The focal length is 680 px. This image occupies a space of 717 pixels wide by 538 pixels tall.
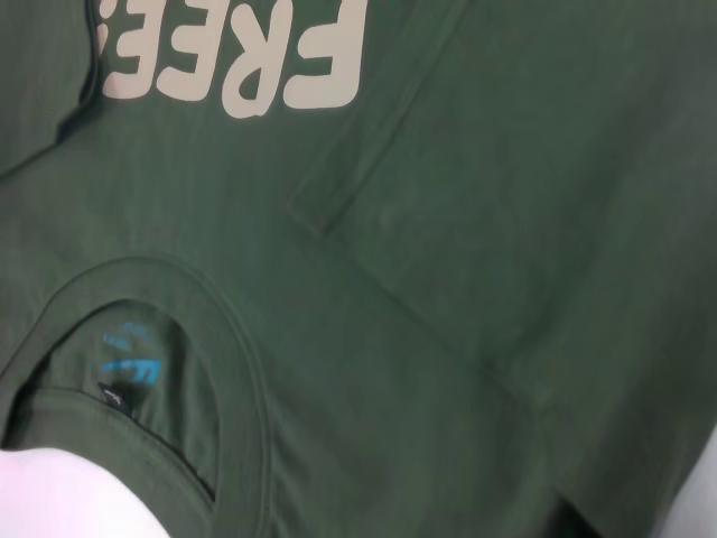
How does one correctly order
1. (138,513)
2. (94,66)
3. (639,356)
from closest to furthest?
(639,356) → (138,513) → (94,66)

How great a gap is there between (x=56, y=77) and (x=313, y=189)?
0.622 ft

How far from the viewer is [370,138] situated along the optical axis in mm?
247

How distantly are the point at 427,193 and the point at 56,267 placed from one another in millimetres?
207

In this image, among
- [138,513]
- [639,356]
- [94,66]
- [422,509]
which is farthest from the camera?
[94,66]

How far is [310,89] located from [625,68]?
0.118 m

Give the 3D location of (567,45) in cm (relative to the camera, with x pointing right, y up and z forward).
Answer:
(6.2, 6.9, 21.0)

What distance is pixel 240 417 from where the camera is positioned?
0.863 ft

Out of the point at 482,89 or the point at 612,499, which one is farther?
the point at 482,89

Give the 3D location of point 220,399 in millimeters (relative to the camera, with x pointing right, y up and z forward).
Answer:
(-57, -51, 269)

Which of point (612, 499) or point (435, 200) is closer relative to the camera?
point (612, 499)

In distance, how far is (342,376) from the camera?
0.788 feet

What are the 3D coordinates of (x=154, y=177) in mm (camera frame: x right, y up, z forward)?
(-96, 43, 310)

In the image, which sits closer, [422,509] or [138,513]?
[422,509]

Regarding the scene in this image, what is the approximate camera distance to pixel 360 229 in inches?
9.61

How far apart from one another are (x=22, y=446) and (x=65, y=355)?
5.7 centimetres

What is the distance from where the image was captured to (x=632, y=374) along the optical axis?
18.7 cm

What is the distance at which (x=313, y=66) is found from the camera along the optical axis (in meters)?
0.267

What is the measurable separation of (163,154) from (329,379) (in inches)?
5.42

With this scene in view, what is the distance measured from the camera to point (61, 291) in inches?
13.16

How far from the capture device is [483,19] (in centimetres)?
22.8

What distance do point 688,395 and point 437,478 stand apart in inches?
3.11

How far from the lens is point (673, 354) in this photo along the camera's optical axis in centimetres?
18.2
